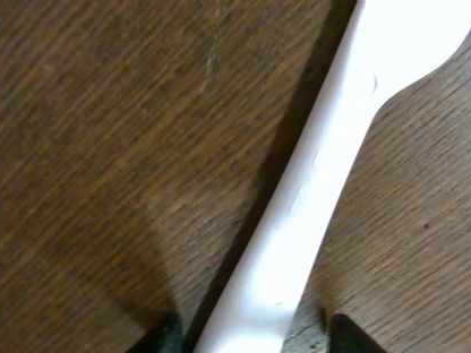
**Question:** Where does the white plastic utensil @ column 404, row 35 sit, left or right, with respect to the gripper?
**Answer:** Right

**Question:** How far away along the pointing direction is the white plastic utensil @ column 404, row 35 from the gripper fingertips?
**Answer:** 0.006 m

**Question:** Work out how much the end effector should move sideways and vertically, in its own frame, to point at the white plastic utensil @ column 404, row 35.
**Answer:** 0.029 m to the right, 0.071 m up

